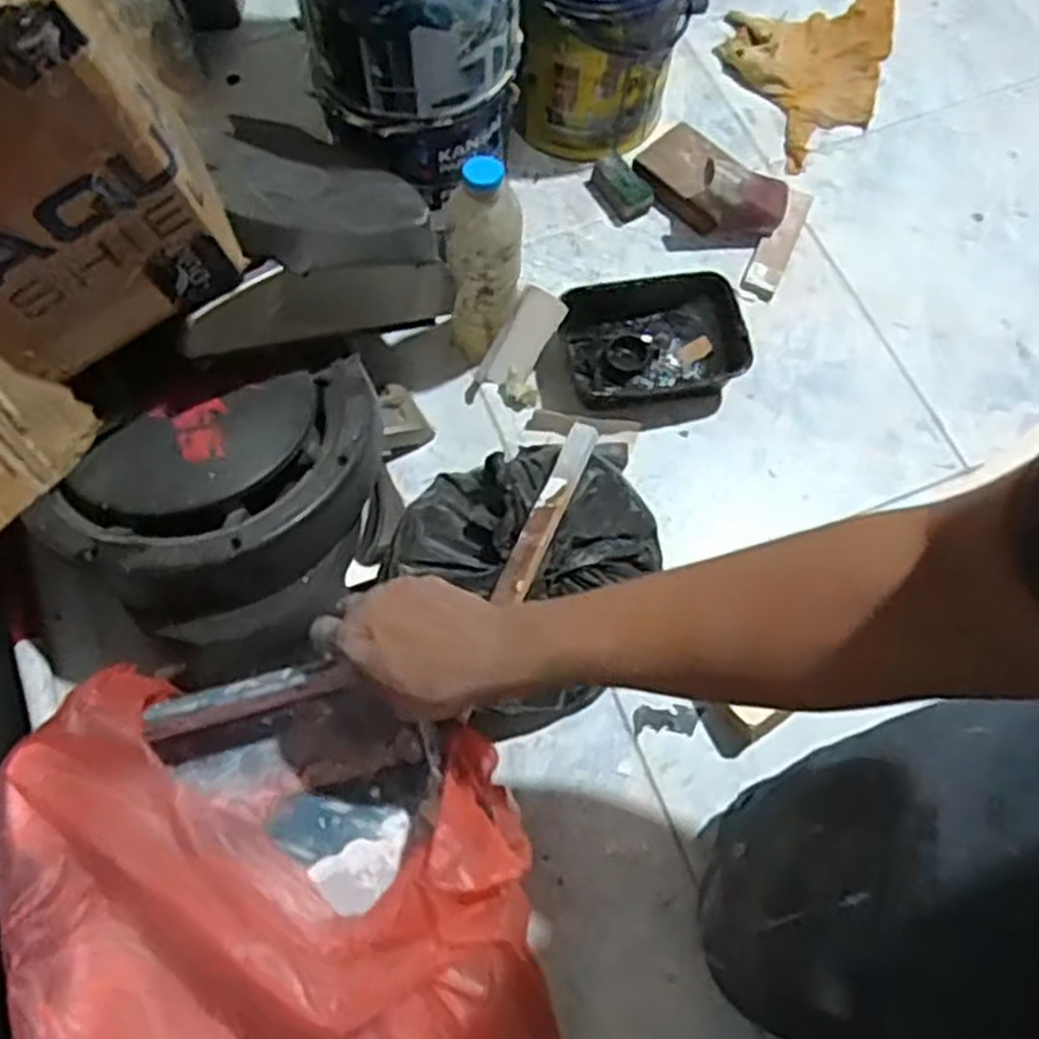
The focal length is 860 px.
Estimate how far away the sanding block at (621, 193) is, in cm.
92.2
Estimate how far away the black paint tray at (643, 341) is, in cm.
82.9
